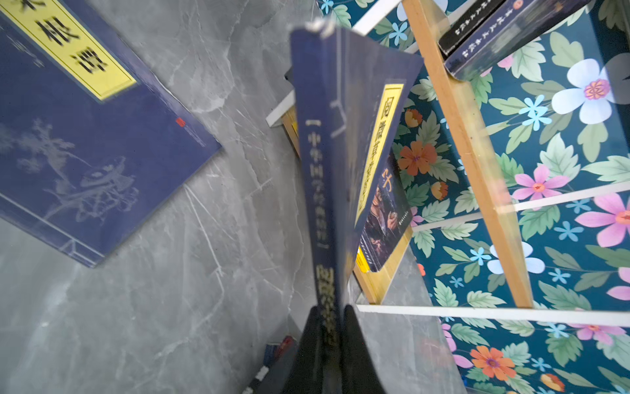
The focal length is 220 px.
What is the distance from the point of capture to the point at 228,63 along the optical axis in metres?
0.277

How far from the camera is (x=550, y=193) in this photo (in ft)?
1.272

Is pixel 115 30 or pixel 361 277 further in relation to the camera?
pixel 361 277

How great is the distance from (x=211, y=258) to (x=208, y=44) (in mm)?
231

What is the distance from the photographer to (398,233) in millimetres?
345

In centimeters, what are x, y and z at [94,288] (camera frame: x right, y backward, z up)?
(-16.2, -15.2, -6.3)

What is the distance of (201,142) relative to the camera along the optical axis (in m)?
0.211

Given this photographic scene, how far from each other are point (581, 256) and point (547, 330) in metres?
0.173

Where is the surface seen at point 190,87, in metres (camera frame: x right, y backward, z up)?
(-0.147, -0.234, 0.102)

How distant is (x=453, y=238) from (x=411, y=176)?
6.24 inches

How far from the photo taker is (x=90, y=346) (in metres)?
0.145

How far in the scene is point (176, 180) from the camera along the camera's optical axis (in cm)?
19.0

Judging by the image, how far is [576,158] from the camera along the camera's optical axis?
0.357m

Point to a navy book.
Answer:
(327, 153)

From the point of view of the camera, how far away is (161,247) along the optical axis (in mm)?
184

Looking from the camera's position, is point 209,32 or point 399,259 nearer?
point 209,32

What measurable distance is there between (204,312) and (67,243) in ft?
0.342

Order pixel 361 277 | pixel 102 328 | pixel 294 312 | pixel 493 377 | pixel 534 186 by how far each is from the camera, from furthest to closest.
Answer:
pixel 493 377
pixel 534 186
pixel 361 277
pixel 294 312
pixel 102 328
